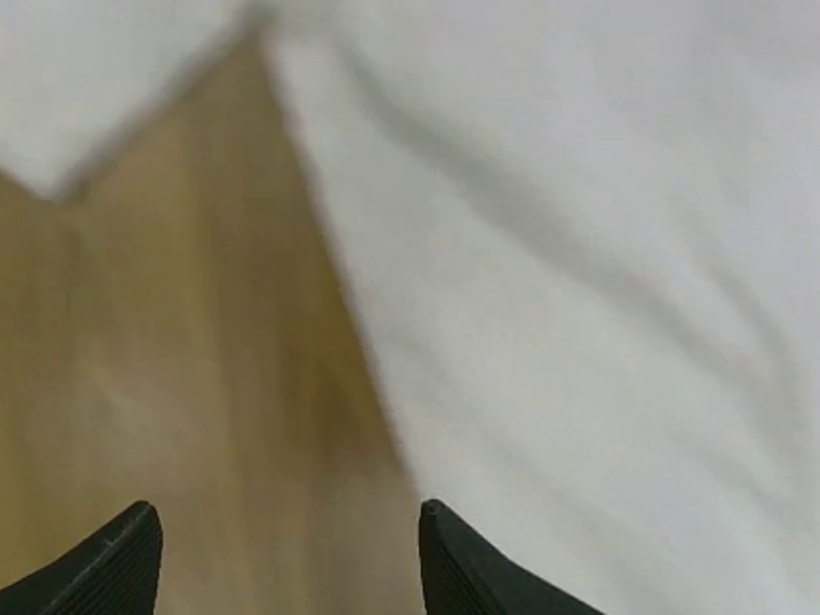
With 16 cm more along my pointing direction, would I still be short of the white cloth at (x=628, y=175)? No
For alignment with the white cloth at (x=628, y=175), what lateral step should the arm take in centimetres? 8.6 cm to the right
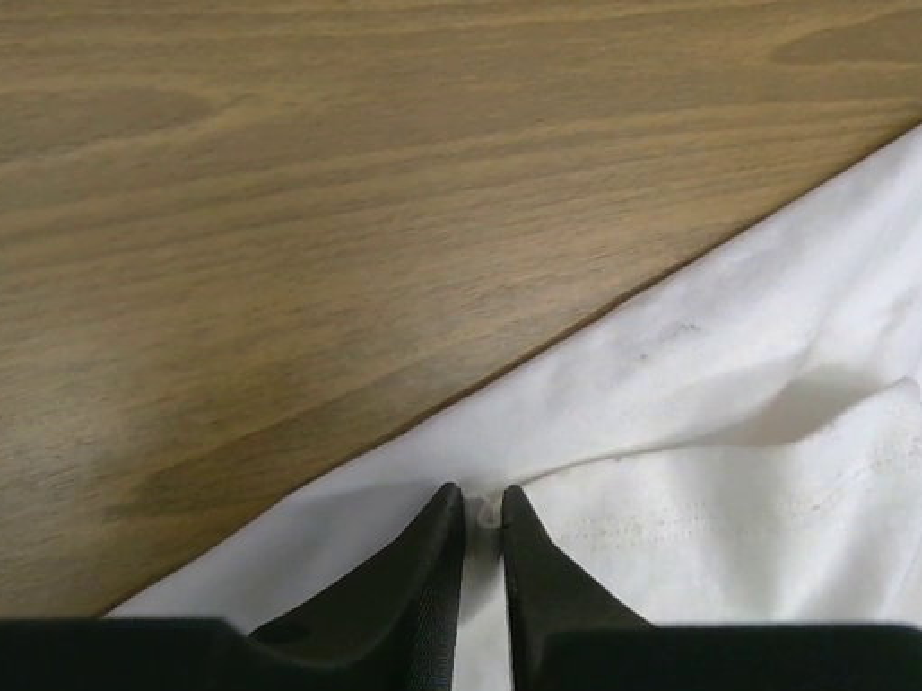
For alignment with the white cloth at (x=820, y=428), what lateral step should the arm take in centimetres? 8.7 cm to the right
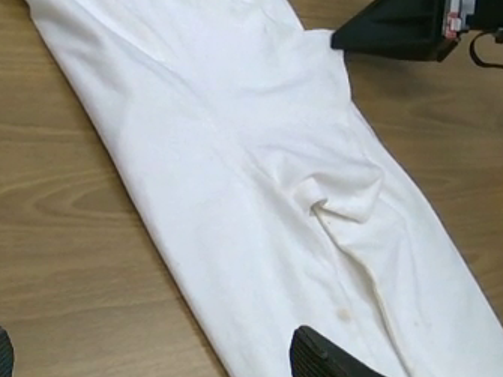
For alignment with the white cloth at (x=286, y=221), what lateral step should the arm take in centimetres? 8.5 cm to the right
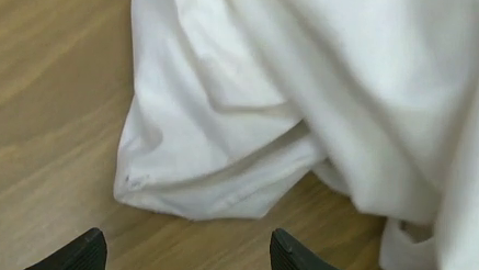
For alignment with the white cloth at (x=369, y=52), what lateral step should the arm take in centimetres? 6.9 cm to the right
